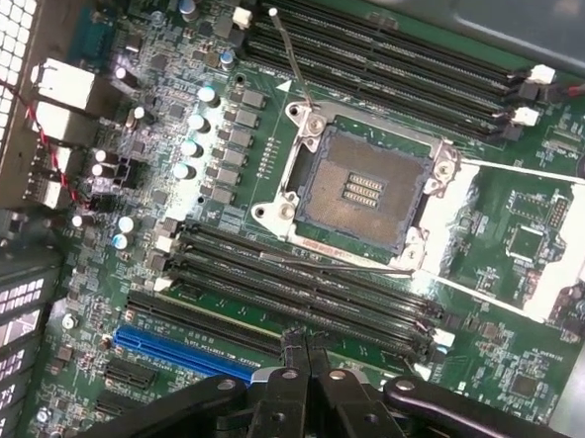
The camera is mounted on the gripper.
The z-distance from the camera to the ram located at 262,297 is 207 millimetres.
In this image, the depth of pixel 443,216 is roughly 199 millimetres.
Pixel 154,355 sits 206 millimetres from the camera.
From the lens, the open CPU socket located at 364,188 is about 208 millimetres away.
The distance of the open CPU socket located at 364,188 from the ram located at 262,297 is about 79 millimetres.
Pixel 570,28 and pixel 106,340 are 278 millimetres apart.
